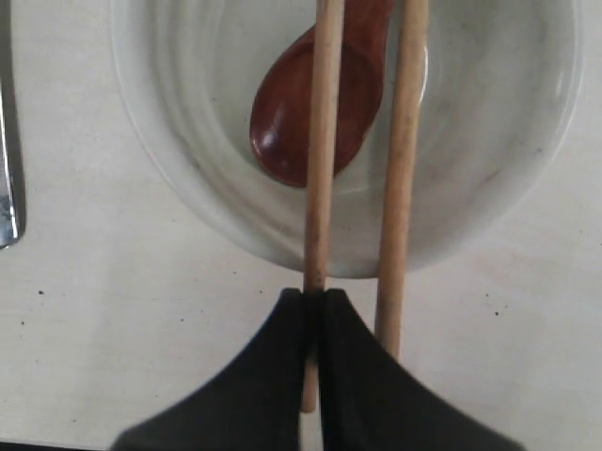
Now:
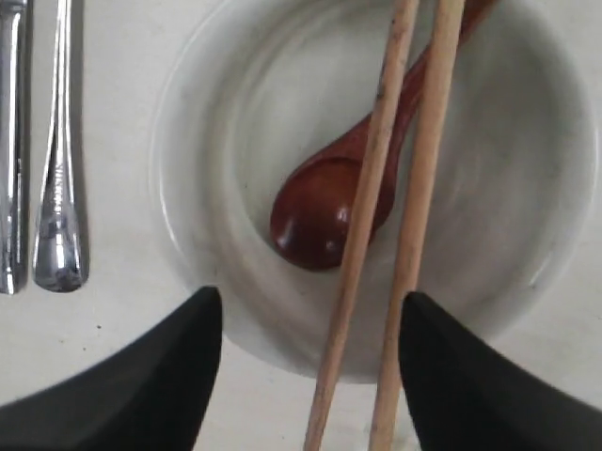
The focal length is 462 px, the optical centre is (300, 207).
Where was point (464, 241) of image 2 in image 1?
[452, 138]
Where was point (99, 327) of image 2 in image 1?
[41, 293]
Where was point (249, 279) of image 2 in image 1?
[234, 184]
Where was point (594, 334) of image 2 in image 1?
[575, 248]
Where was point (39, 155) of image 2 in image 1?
out of view
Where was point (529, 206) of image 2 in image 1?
[518, 78]
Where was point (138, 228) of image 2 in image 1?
[88, 164]
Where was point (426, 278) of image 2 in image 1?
[420, 181]
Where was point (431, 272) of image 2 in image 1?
[423, 174]
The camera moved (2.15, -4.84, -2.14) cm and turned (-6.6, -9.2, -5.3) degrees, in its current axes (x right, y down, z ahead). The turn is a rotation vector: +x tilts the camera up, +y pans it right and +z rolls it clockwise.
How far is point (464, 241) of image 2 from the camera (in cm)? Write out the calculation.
Match in image 1: (452, 138)
Lens distortion: small
Corrected for the turn = (452, 138) rotated by (6.6, 9.2, 5.3) degrees = (554, 95)
Disparity in y = 95 - 241 = -146 px
Pixels from centre = 95 - 207 = -112 px
Depth = (focal length · move down - pixels from centre · move ahead) / disparity = (462 · (-4.84) - (-112) · (-2.14)) / (-146) = (-2236.08 - 239.68) / (-146) = -2475.76 / (-146) = 17.0 cm
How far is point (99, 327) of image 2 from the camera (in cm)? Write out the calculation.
Match in image 1: (41, 293)
Lens distortion: small
Corrected for the turn = (41, 293) rotated by (6.6, 9.2, 5.3) degrees = (130, 216)
Disparity in y = 216 - 327 = -111 px
Pixels from centre = 216 - 207 = 9 px
Depth = (focal length · move down - pixels from centre · move ahead) / disparity = (462 · (-4.84) - 9 · (-2.14)) / (-111) = (-2236.08 - (-19.26)) / (-111) = -2216.82 / (-111) = 20.0 cm
